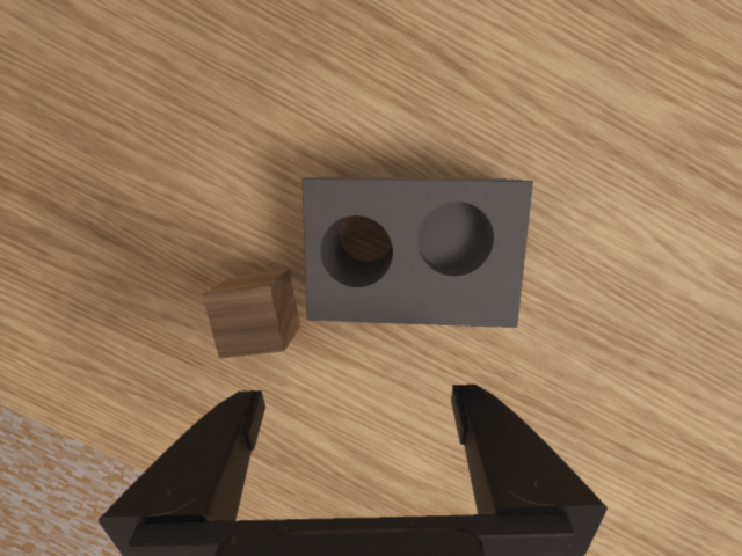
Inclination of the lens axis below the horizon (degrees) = 75°
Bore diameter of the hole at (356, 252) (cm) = 3.0 centimetres
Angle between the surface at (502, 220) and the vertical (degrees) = 90°
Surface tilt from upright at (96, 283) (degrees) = 90°
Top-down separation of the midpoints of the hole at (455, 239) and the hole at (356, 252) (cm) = 4.1 centimetres
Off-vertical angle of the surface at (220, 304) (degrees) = 90°
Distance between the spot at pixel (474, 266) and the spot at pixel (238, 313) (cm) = 11.4 centimetres
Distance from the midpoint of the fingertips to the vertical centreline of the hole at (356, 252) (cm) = 5.2 centimetres
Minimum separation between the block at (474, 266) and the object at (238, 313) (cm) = 1.9 centimetres
